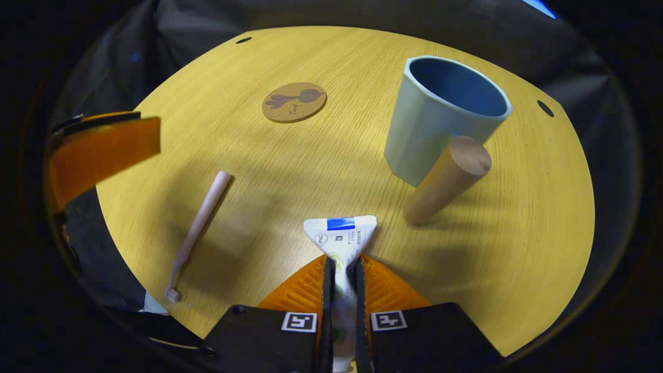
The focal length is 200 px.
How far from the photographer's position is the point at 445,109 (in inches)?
3.35

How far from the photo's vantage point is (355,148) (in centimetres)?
20.2

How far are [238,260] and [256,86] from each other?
0.284 m

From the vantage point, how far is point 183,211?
0.615 feet

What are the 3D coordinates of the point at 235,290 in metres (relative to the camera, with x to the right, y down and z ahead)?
(-0.093, 0.113, 0.149)

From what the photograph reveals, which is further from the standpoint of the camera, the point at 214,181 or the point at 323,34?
the point at 323,34

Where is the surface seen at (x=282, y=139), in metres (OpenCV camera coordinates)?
(-0.057, -0.060, 0.215)

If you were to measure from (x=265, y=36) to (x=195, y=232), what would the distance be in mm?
606

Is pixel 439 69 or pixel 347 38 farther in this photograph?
pixel 347 38

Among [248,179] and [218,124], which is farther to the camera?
[218,124]

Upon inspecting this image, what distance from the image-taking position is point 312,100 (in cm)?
23.5

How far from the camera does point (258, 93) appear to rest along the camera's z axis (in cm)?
26.1

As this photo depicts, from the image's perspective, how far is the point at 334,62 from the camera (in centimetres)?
28.2

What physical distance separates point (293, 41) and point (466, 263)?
22.33 inches

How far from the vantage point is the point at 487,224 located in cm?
15.2

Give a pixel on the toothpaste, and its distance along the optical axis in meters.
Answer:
(341, 237), 0.137 meters

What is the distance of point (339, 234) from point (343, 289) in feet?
0.153

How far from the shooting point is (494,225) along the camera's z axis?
0.150m
